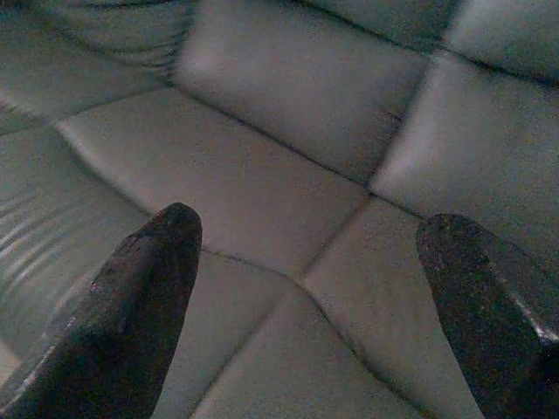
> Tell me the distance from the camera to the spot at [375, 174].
The depth is 77.0 centimeters.
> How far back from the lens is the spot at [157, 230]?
The depth is 8.0 centimeters.
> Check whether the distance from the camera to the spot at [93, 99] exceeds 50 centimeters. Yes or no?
yes
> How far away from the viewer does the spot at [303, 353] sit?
44.7 centimeters.
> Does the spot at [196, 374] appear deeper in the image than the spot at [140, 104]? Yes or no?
no
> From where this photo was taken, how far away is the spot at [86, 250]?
Around 50.1 centimeters.
